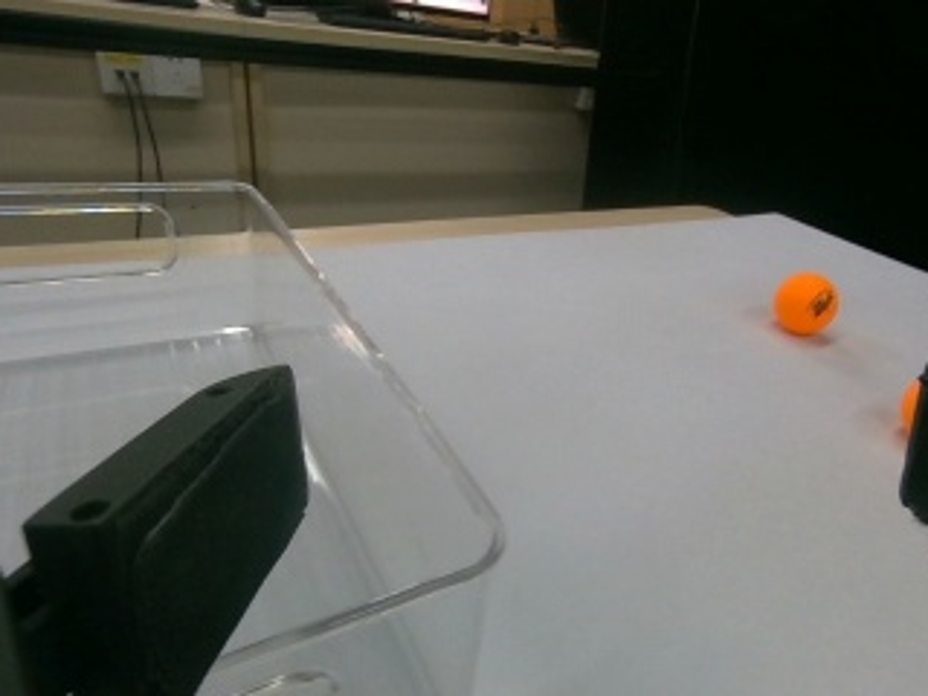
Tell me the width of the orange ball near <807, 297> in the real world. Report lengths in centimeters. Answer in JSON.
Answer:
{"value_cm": 4.0}
